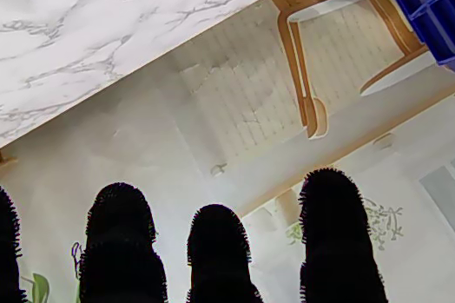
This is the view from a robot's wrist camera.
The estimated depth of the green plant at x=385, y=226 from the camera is 56.1 cm.
